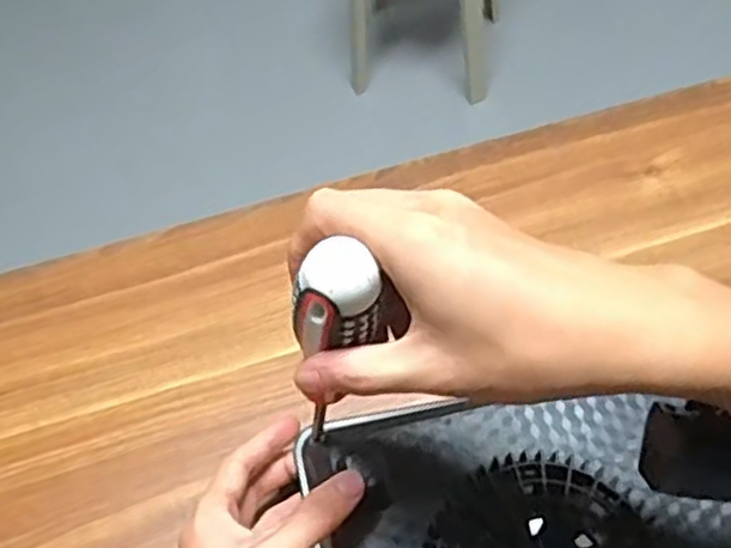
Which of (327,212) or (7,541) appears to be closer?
(327,212)

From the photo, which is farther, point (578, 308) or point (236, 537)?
point (236, 537)

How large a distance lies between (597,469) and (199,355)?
26.8cm

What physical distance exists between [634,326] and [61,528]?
0.38 meters

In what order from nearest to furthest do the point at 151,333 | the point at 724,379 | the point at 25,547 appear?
the point at 724,379, the point at 25,547, the point at 151,333

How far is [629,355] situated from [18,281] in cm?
47.5

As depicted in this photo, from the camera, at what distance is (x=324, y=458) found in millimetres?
449

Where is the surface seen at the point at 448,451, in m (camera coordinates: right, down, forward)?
(0.044, 0.093, 0.436)

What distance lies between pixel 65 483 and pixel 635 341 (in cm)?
37.8

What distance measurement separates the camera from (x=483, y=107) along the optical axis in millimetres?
1878

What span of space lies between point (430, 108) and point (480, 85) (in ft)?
1.10

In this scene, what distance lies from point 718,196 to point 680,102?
10.2 centimetres

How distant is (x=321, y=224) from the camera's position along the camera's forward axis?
31.3 cm

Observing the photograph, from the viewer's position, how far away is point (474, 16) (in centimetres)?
147.9

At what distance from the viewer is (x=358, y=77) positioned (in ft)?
5.53

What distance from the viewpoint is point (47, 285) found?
23.53 inches

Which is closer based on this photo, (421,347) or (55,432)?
(421,347)

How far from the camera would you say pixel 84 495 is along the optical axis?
51.1 centimetres

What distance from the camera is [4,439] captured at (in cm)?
53.3

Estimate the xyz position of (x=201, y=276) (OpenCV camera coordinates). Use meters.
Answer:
(-0.117, 0.001, 0.584)

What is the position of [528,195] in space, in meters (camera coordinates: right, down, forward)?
(0.120, -0.058, 0.589)

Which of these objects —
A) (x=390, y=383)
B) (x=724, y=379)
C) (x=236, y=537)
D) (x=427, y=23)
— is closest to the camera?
(x=724, y=379)

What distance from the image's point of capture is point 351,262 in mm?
305
